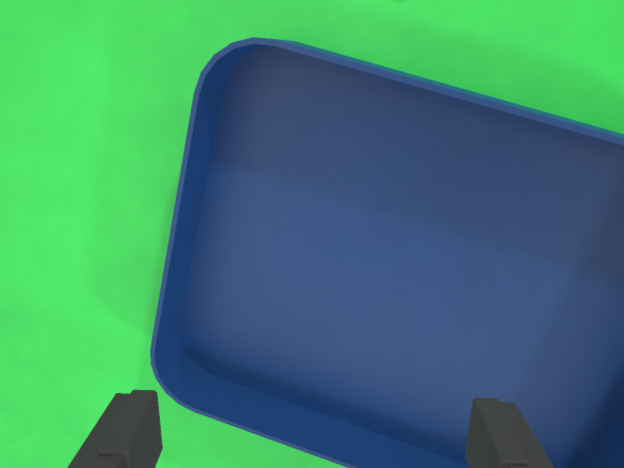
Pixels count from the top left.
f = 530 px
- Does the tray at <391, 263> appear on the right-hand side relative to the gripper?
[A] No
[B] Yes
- [B] Yes
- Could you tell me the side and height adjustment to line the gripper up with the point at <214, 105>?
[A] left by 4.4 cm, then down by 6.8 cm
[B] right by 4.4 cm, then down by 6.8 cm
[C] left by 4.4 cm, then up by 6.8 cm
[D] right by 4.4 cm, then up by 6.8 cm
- [C] left by 4.4 cm, then up by 6.8 cm
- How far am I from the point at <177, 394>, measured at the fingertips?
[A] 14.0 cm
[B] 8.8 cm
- [A] 14.0 cm
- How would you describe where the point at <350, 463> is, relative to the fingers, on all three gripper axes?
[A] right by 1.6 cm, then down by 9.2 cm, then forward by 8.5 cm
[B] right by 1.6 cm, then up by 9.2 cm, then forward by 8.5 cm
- [A] right by 1.6 cm, then down by 9.2 cm, then forward by 8.5 cm
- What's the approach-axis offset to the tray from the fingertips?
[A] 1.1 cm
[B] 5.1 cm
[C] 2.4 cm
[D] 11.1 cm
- [D] 11.1 cm
